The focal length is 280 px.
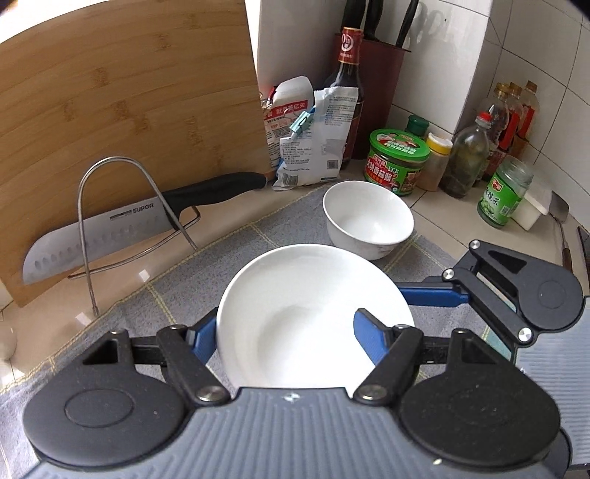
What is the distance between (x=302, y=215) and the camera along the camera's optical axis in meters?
0.37

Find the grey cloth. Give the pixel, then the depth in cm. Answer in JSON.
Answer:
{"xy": [184, 295], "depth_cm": 27.5}

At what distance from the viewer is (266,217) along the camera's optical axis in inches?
14.37

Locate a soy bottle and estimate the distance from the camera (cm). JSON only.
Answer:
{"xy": [349, 81], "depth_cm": 35.2}

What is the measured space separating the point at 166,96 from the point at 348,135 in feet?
0.94

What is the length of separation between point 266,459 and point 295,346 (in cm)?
11.9

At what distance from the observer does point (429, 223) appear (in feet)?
1.30

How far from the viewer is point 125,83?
0.626 ft

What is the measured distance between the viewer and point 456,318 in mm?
281

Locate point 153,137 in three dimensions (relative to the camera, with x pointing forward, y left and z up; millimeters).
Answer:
(234, 138, 110)

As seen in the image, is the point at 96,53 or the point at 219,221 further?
the point at 219,221

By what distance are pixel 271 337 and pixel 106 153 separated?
22.0 cm

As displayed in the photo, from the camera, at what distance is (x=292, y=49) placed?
1.174 feet

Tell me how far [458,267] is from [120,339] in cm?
17.7

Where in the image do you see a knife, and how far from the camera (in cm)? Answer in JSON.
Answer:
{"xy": [111, 228], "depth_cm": 22.5}

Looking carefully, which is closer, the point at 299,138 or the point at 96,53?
the point at 96,53

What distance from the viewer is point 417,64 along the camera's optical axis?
0.39 m

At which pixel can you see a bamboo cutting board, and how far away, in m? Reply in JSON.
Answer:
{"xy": [129, 111], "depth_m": 0.205}

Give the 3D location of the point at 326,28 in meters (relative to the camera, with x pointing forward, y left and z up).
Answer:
(0.366, -0.060, 0.383)

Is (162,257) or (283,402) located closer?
(283,402)

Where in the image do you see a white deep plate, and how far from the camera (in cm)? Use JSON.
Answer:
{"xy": [306, 317], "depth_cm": 17.1}

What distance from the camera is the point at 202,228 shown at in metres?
0.34
